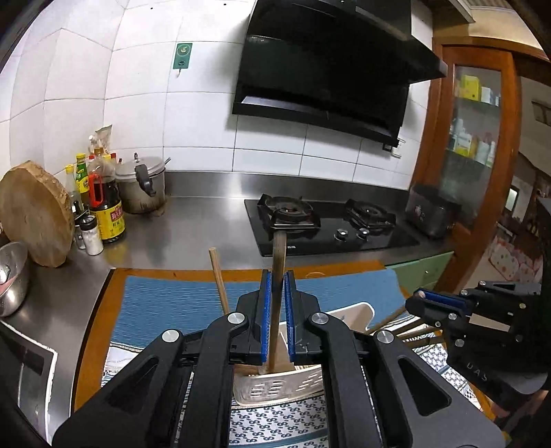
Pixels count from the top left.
The estimated depth of point (438, 231) from the camera is 87.5 centimetres.
In this image, the depth of point (344, 235) is roughly 75.0 centimetres.
The scene depth at the white slotted basket at (272, 385) is 18.8 centimetres.
